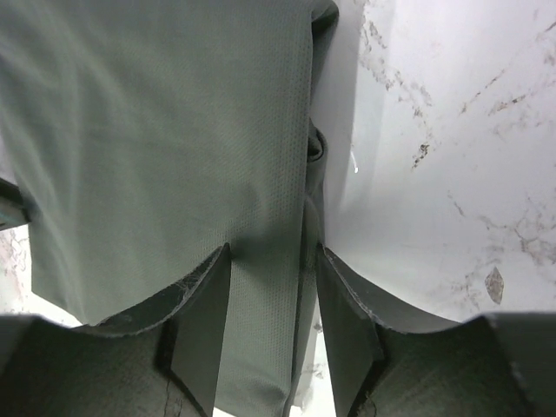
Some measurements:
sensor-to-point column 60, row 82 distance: 19 cm
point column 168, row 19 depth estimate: 14 cm
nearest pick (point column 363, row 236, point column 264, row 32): point column 264, row 32
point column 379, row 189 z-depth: 13 cm
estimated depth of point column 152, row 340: 6 cm
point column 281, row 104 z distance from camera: 13 cm
